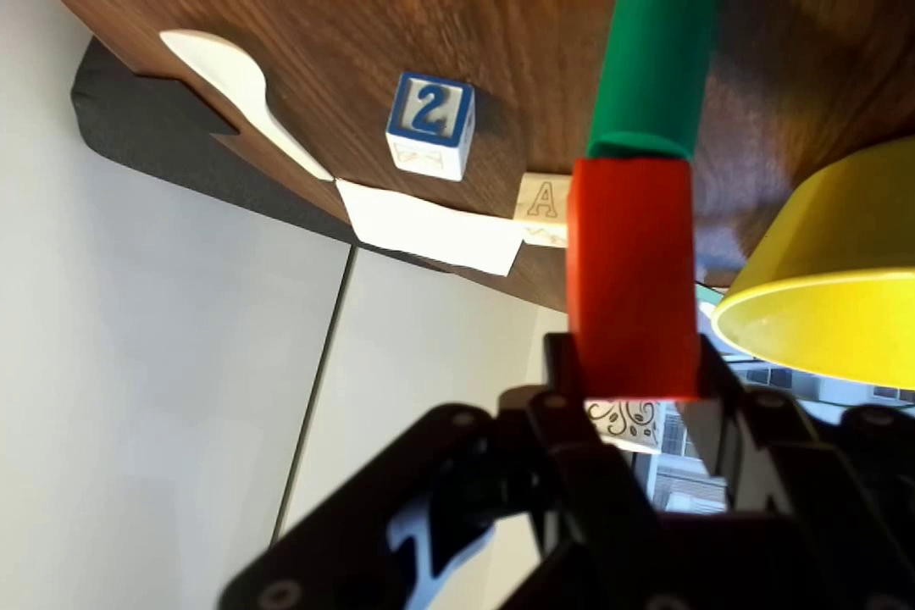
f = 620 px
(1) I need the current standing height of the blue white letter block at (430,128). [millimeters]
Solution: 31 millimeters
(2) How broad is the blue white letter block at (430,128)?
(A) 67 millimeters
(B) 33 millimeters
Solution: (B)
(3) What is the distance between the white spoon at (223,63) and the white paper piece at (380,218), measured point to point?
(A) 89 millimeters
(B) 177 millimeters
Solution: (B)
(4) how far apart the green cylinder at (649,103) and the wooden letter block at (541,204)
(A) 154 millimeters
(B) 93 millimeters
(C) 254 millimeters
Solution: (A)
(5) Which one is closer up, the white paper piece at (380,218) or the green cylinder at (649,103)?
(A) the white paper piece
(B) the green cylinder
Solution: (B)
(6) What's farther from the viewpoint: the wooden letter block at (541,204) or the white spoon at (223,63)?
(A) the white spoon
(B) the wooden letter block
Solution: (B)
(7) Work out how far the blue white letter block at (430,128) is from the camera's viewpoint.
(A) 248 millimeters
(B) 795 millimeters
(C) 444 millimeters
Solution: (A)
